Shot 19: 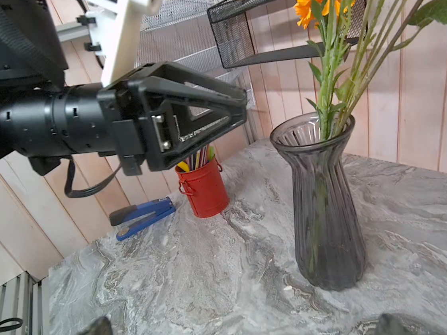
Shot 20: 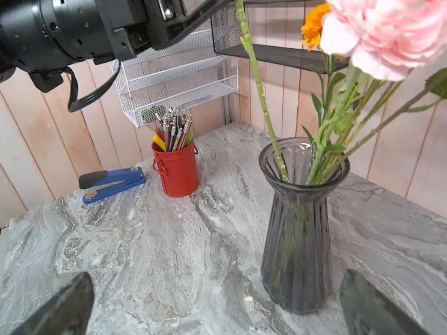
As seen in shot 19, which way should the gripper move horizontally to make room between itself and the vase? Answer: left
